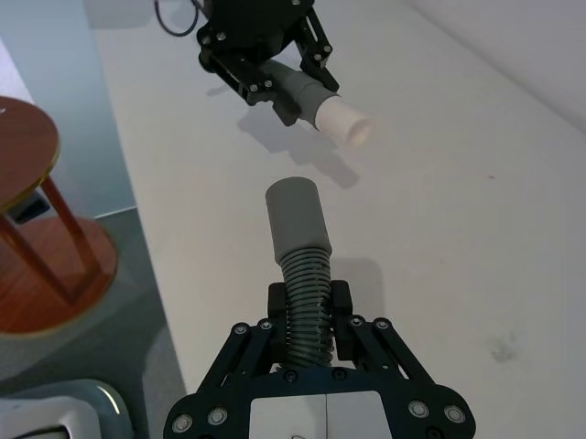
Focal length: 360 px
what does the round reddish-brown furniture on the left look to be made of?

wood, by the look of it

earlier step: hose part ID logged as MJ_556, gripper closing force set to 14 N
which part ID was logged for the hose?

MJ_556

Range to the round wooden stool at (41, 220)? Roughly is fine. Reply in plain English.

The camera is separated from the round wooden stool at (41, 220) by 106 cm.

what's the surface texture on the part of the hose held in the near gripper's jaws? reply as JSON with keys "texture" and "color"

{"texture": "ribbed", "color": "grey"}

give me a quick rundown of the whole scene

Two black grippers are over a pale tabletop, the near one holding a grey hose end and the far one holding a grey tube with a white end. Off the left side of the table there's a reddish-brown round piece of furniture on the floor, with part of a grey and white object at the bottom left corner.

